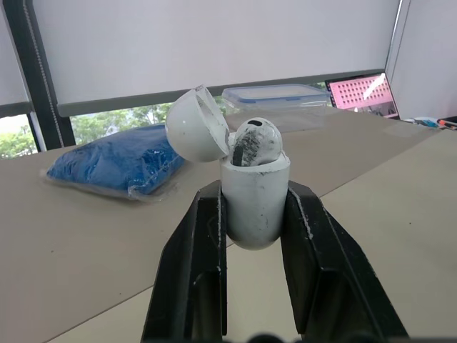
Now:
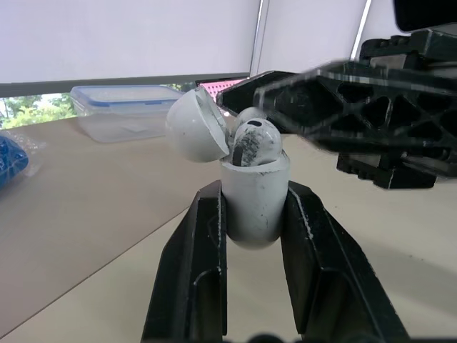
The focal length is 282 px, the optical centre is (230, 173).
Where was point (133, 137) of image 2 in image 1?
hidden
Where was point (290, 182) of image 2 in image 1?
on the gripper
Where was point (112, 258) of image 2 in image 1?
hidden
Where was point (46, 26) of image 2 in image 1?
[202, 40]
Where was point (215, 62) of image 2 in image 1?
[346, 61]
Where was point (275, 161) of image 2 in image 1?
moved
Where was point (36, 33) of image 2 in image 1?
[194, 47]
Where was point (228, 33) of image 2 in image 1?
[362, 30]
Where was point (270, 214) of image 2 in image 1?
moved
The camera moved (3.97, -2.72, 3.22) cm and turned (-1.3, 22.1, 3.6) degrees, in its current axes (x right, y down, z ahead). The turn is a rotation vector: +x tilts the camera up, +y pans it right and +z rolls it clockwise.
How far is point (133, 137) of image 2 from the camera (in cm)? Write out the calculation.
Match in image 1: hidden, so can't triangulate
Depth ≈ 49.3 cm
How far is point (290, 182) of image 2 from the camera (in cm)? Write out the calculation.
Match in image 1: it moves with the camera, so can't triangulate
Depth ≈ 8.6 cm
